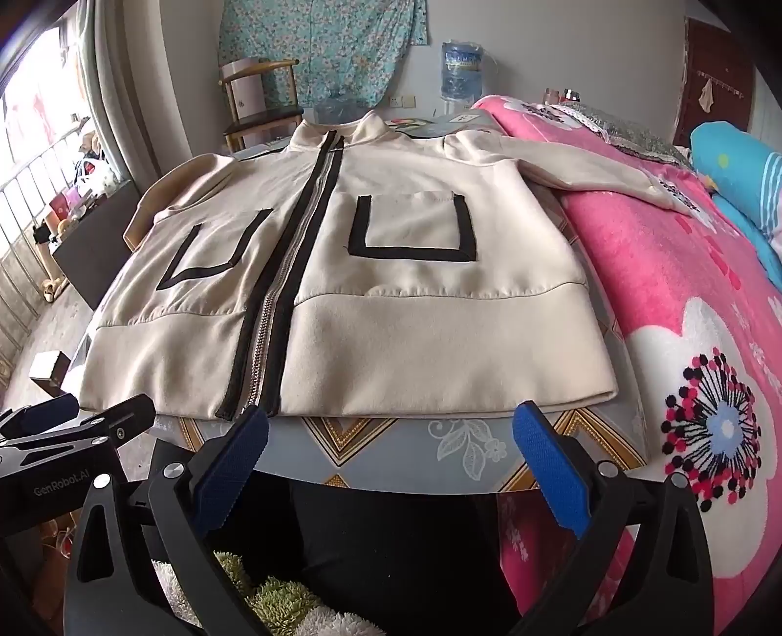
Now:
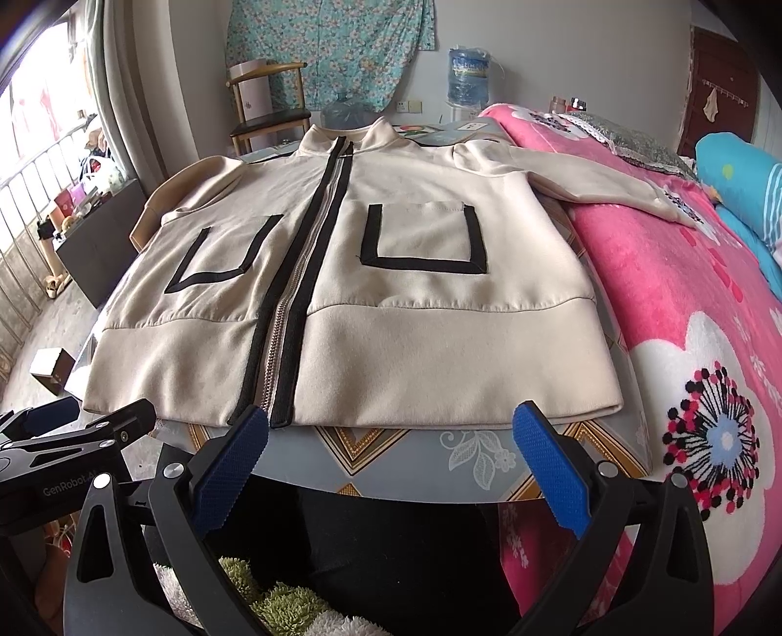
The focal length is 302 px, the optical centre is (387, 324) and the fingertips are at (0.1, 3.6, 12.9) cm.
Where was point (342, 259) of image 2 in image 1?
[330, 250]
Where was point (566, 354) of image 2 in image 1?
[557, 341]
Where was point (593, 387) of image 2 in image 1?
[587, 374]
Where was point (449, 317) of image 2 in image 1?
[436, 305]
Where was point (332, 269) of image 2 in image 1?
[319, 260]
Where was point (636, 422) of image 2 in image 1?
[632, 410]
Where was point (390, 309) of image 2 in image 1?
[376, 298]
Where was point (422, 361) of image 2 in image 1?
[409, 349]
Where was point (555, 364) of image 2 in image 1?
[547, 351]
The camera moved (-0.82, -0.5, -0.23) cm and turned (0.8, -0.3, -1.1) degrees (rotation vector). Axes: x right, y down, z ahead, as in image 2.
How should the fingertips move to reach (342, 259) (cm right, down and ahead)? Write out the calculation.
Same point in image 1: (330, 250)
Lens distortion: small
Corrected for the turn = (330, 250) rotated by (-0.8, 0.3, 1.1) degrees = (333, 253)
Disparity in x = 333 − 342 = -9 px, too small to triangulate
Depth ≈ 26.3 cm
Right of the camera ≈ -4.0 cm
Down from the camera ≈ -5.8 cm
From the fingertips = (right, down, depth) − fingertips = (-4.0, -5.8, 26.3) − (0.1, 3.6, 12.9) = (-4.1, -9.4, 13.4) cm
Between the fingers? no
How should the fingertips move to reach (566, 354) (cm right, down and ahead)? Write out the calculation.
Same point in image 1: (557, 341)
Lens distortion: too large to triangulate
Depth ≈ 18.0 cm
Right of the camera ≈ 12.3 cm
Down from the camera ≈ 2.1 cm
From the fingertips = (right, down, depth) − fingertips = (12.3, 2.1, 18.0) − (0.1, 3.6, 12.9) = (12.2, -1.5, 5.1) cm
Between the fingers? no
